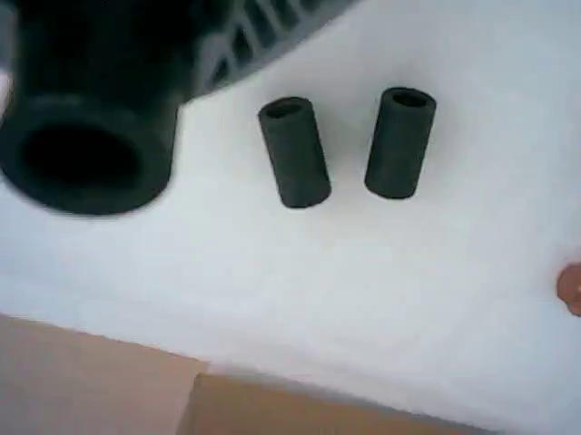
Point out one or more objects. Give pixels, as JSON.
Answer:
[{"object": "black sleeve", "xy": [85, 153]}]

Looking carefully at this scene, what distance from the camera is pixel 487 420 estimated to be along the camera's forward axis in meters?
0.242

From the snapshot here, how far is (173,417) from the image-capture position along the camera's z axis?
0.762ft

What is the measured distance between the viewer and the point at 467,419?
243mm

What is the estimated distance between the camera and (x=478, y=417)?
0.242 meters

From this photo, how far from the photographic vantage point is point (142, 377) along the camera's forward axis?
23.8cm

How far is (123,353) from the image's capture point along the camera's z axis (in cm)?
23.9
